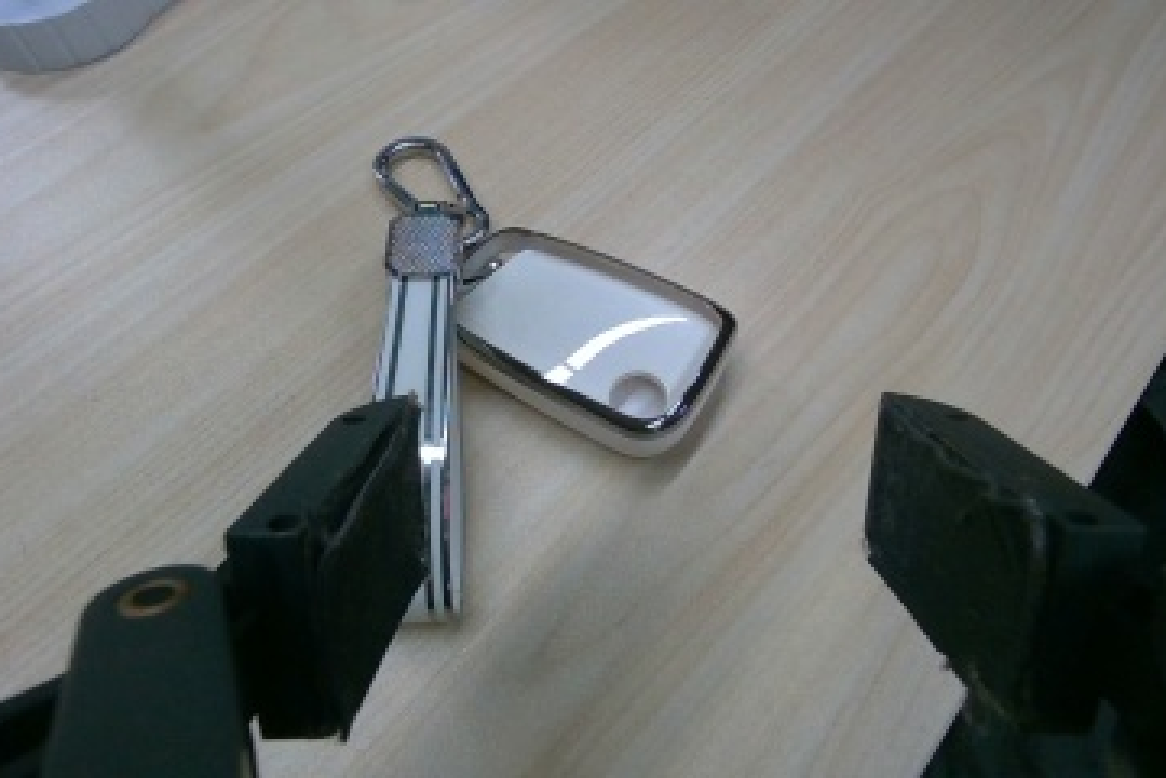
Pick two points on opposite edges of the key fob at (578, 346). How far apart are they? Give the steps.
Physical size ≈ 4.0 cm
Edges: (545, 414), (620, 263)
Apparent size = √((620 − 545)² + (414 − 263)²) = 169 px
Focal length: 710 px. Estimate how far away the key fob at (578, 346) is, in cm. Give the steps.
Distance from the camera = focal length × physical size ÷ apparent size = 710 × 4.0 ÷ 169 = 16.8 cm
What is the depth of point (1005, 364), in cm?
17.4
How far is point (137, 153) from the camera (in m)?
0.20
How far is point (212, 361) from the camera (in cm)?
16.8
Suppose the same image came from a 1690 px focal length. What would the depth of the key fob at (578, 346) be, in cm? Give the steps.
Distance from the camera = focal length × physical size ÷ apparent size = 1690 × 4.0 ÷ 169 = 40.0 cm
